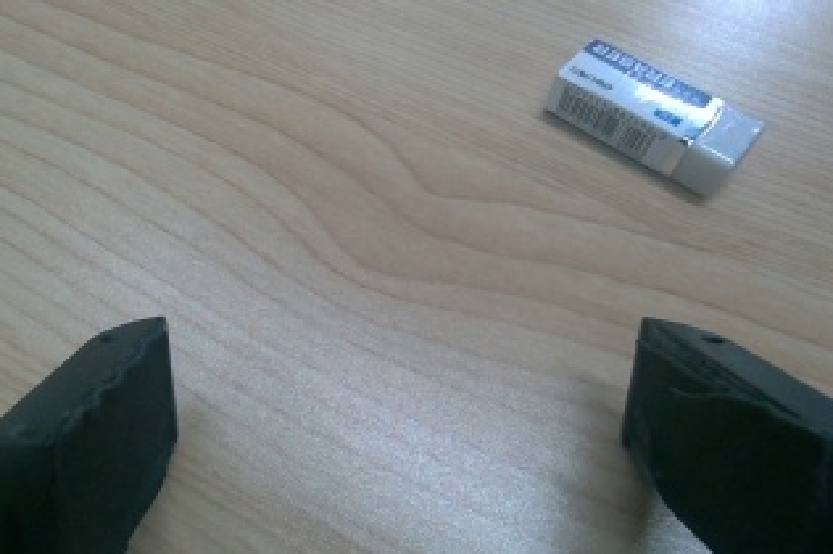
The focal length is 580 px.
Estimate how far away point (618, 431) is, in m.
0.10
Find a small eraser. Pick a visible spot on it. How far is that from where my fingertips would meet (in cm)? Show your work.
Where the fingertips would meet: at (395, 349), depth ≈ 11.2 cm
Small eraser: at (647, 112), depth ≈ 12.5 cm
Forward = object depth - fingertip depth = 12.5 - 11.2 = 1.3 cm
Right of the fingertips ≈ 5.6 cm
Down from the fingertips ≈ -5.1 cm
Straight-line distance = √(forward² + right² + down²) = √(1.3² + 5.6² + (-5.1)²) = 7.7 cm
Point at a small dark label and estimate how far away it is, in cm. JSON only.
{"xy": [620, 59], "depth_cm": 13.2}
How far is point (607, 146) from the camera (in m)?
0.14
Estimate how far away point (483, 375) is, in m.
0.11
